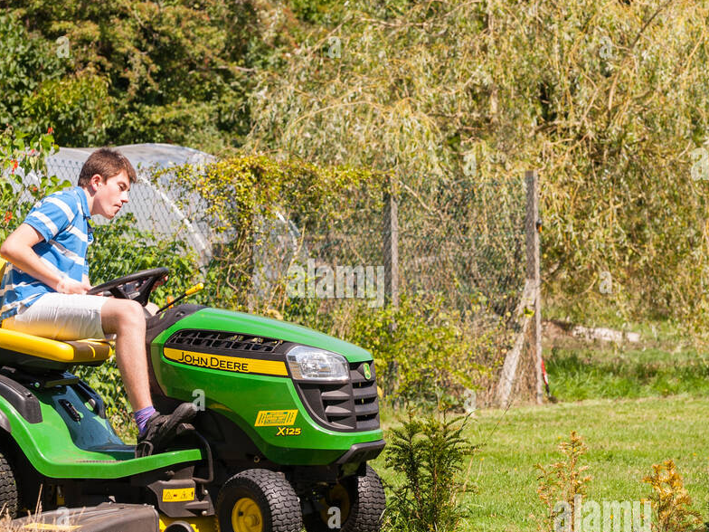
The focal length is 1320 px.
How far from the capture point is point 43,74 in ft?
64.7

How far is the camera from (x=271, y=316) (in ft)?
34.8

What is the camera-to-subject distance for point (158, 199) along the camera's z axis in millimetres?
11515

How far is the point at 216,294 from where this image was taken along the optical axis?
34.8 ft

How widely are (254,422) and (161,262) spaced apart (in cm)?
386

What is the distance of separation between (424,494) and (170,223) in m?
5.46

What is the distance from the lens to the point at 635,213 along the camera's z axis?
1414cm

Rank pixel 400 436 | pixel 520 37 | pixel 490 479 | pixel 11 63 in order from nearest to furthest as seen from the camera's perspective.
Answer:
pixel 400 436 < pixel 490 479 < pixel 520 37 < pixel 11 63

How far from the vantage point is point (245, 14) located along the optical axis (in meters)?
22.8

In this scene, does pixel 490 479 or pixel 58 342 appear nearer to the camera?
pixel 58 342

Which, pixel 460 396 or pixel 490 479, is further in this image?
pixel 460 396

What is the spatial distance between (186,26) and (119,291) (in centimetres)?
1530

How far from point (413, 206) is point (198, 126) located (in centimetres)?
951

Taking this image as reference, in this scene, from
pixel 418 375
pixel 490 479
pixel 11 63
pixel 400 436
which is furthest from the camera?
pixel 11 63

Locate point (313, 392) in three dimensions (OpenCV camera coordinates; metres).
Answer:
(-0.20, 0.60, 6.22)

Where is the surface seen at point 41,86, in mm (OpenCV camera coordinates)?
(-4518, -2585, 19059)

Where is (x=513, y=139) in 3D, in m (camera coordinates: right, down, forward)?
(1.69, -1.34, 14.09)

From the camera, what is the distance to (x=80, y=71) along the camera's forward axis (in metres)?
20.7

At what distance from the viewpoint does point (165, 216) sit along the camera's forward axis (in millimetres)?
12596

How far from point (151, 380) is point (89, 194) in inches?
38.8

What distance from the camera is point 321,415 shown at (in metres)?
6.21

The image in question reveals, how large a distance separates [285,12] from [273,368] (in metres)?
15.0

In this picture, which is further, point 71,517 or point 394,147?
point 394,147
